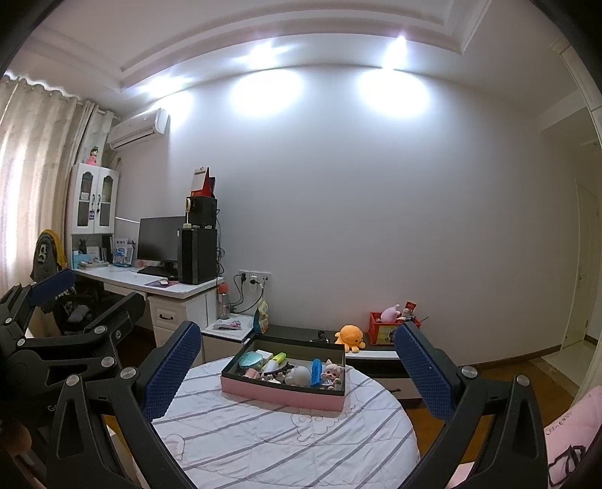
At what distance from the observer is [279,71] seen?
60.31 inches

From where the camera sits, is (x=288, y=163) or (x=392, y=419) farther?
(x=288, y=163)

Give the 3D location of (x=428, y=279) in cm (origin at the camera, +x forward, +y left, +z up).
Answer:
(147.5, -95.6, -15.8)

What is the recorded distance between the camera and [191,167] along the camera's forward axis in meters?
1.71

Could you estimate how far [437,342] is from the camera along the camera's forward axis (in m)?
1.49

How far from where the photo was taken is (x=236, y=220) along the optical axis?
166.6 centimetres

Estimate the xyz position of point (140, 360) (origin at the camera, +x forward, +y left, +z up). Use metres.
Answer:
(1.482, 1.305, -0.862)

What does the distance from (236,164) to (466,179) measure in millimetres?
1801

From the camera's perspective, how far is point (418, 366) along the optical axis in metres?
0.09

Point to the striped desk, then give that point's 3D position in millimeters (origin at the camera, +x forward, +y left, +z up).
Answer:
[286, 444], at (315, 18, -333)

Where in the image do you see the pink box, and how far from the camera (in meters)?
(282, 391), 0.434 meters

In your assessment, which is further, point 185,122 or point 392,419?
point 185,122

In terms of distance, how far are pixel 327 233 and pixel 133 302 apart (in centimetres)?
149.8

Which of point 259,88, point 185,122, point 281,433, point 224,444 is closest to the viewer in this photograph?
point 224,444

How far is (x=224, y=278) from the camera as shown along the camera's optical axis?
1.71 meters

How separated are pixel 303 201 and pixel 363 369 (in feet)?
3.83

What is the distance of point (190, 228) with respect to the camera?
1369 mm

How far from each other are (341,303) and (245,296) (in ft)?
2.29

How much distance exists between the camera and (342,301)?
158.3cm
